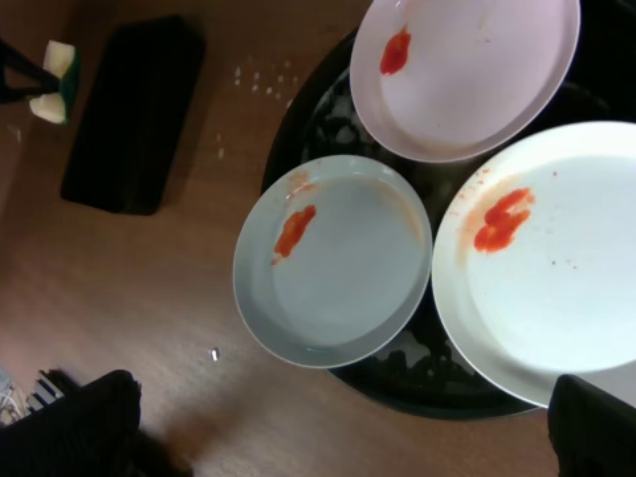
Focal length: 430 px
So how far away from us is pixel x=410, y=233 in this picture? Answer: 14.0 inches
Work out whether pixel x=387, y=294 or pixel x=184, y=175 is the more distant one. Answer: pixel x=184, y=175
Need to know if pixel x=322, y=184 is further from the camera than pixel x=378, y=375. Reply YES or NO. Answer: YES
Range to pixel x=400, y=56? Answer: 15.2 inches
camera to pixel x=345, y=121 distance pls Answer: 16.8 inches
